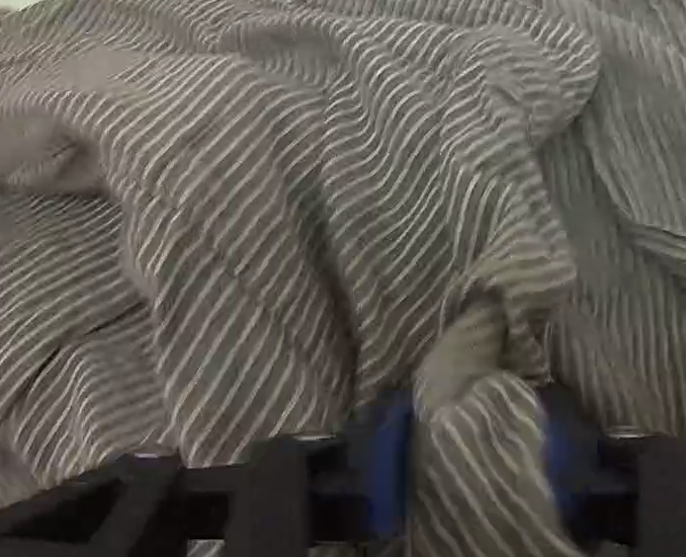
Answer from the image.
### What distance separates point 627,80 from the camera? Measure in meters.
Looks like 0.173 m.

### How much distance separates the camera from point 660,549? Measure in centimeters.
About 6.5 cm from the camera.

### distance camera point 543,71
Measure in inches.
Somewhere near 6.7 in.

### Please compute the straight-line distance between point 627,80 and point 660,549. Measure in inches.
I'd say 5.5 in.

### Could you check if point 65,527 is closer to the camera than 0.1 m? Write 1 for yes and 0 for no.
1

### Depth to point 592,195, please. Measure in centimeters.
Close to 16.5 cm.

